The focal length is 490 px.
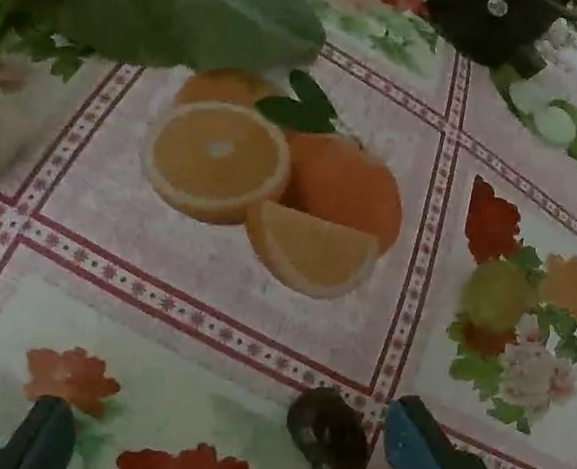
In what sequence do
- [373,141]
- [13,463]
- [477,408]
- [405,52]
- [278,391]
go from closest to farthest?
1. [13,463]
2. [278,391]
3. [477,408]
4. [373,141]
5. [405,52]

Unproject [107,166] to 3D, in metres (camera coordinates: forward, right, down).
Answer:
(0.137, -0.053, -0.021)

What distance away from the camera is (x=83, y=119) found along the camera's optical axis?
0.140 metres

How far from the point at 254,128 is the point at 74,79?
0.205ft

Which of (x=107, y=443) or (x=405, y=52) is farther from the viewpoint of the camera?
(x=405, y=52)

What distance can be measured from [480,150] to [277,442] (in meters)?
0.150

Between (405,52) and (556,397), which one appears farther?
(405,52)

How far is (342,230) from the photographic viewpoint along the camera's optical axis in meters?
0.160

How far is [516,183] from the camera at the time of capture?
20.4 centimetres

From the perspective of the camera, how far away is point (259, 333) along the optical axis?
13.7 centimetres

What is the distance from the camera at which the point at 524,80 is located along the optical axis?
240mm

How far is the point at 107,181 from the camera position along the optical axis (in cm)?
13.6

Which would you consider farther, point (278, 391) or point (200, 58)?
point (200, 58)

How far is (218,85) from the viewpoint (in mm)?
163

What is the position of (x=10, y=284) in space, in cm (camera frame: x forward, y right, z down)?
(11.5, -7.4, 1.3)

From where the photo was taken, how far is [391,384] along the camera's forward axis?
0.146m

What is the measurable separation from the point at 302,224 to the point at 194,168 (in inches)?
1.50

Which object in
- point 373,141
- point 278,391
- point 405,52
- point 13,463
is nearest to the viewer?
point 13,463

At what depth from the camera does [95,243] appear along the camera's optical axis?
12.8 cm

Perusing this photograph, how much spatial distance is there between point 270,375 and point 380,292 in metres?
0.047

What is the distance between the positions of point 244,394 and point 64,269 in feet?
0.198

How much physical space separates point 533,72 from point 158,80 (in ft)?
0.618

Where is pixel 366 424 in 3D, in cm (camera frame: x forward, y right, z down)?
(13.9, 2.5, 5.7)
